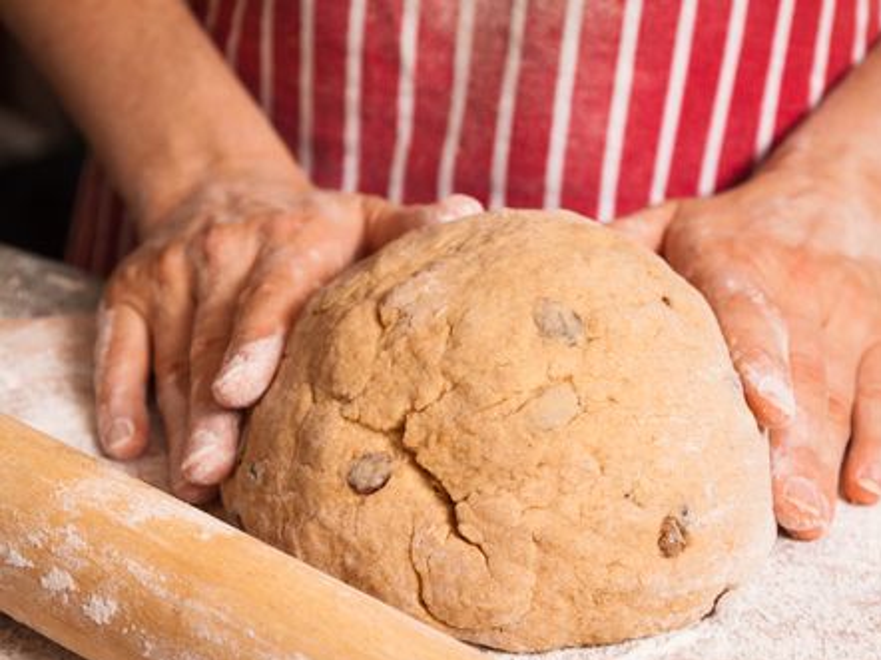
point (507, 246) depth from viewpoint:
74 cm
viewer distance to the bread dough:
70 cm
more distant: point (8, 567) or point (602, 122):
Point (602, 122)
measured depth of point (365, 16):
90 cm
